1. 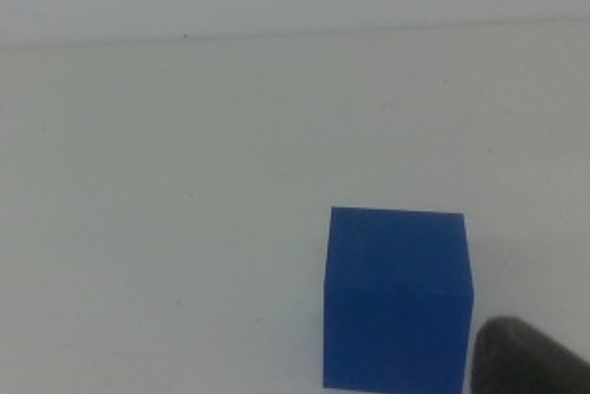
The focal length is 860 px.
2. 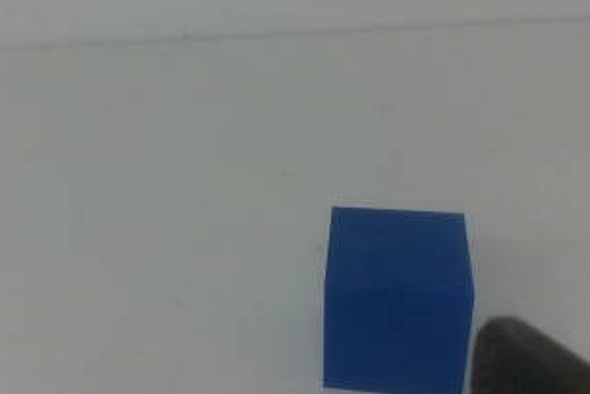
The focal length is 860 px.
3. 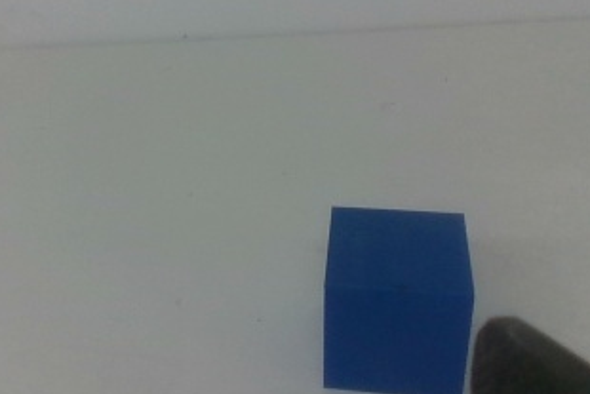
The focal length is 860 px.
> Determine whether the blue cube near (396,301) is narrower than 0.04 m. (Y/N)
N
